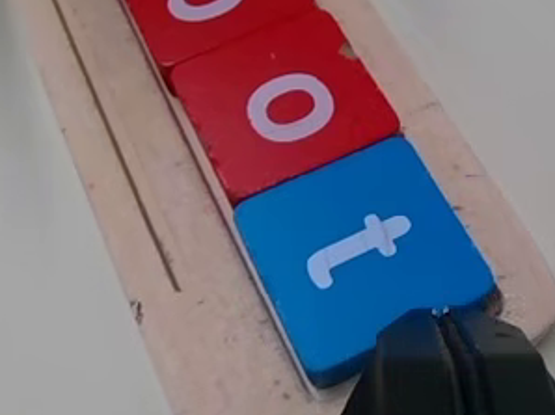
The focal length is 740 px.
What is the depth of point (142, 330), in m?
0.114
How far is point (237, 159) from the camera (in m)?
0.121
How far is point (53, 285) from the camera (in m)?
0.121
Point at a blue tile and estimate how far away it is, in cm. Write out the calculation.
Pixel: (358, 244)
Edges: (272, 301), (452, 211)
Size in the image = √((452 − 272)² + (301 − 211)²) = 201 px
Physical size ≈ 3.1 cm
Depth = focal length × physical size / size in the image = 740 × 3.1 / 201 = 11.4 cm
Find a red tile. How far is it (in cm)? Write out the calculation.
Pixel: (284, 101)
Edges: (199, 137), (362, 67)
Size in the image = √((362 − 199)² + (137 − 67)²) = 177 px
Physical size ≈ 3.1 cm
Depth = focal length × physical size / size in the image = 740 × 3.1 / 177 = 13.0 cm
